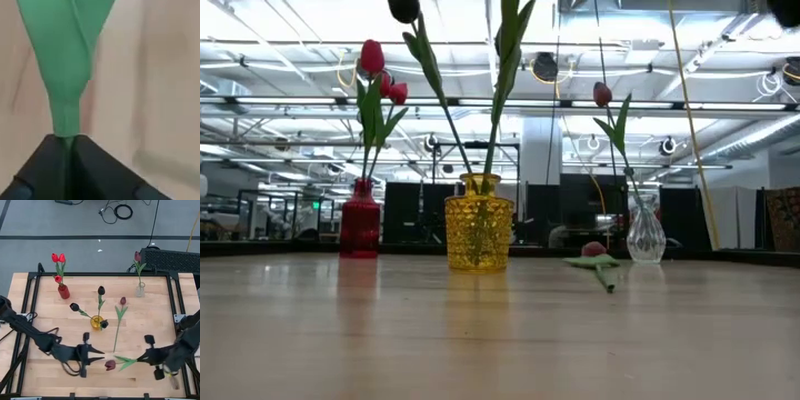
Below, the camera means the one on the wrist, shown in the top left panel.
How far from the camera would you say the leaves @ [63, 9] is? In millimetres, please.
Looks like 101 millimetres.
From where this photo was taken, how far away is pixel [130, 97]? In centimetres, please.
It's 34.5 centimetres away.
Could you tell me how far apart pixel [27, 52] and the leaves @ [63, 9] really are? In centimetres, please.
Approximately 26.0 centimetres.
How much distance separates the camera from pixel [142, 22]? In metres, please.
Approximately 0.403 metres.
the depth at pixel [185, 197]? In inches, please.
Estimated at 11.8 inches.
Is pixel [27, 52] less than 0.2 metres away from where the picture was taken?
no
